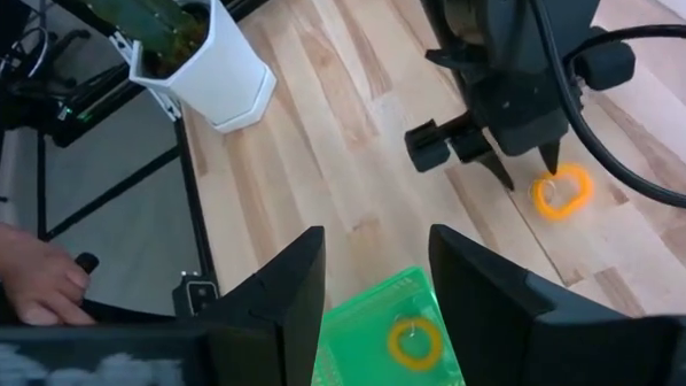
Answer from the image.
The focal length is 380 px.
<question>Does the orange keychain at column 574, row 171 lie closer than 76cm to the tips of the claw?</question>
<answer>Yes.</answer>
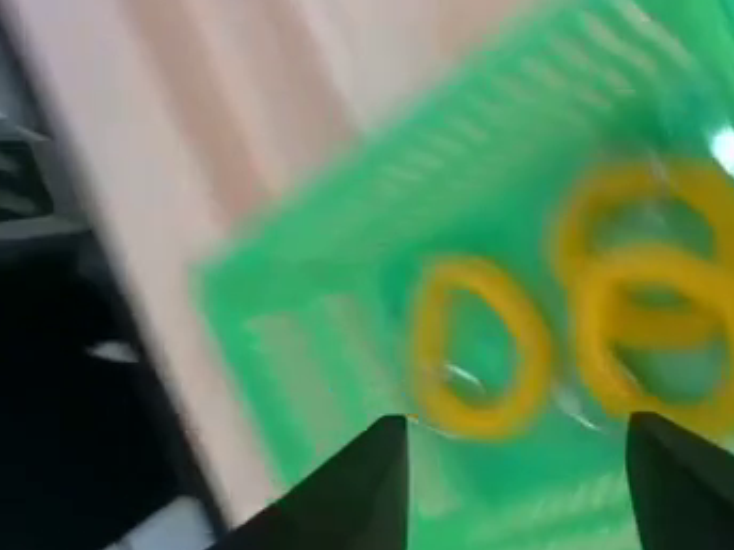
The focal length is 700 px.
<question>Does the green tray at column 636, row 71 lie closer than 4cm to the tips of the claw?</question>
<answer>No.</answer>
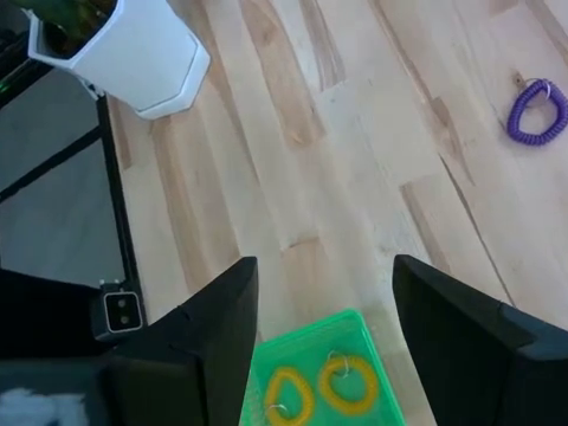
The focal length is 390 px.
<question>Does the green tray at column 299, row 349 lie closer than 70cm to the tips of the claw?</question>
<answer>Yes.</answer>
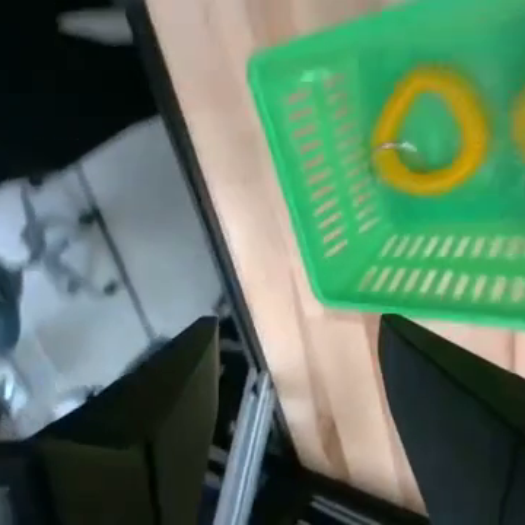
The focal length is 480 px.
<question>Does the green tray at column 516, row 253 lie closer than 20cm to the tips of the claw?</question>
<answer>Yes.</answer>
